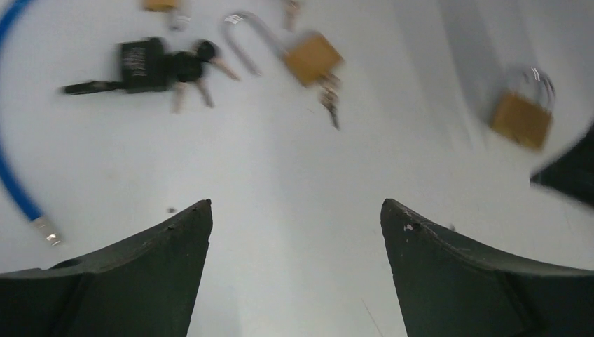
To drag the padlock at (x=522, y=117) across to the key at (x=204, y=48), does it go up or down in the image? Up.
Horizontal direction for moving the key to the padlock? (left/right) Right.
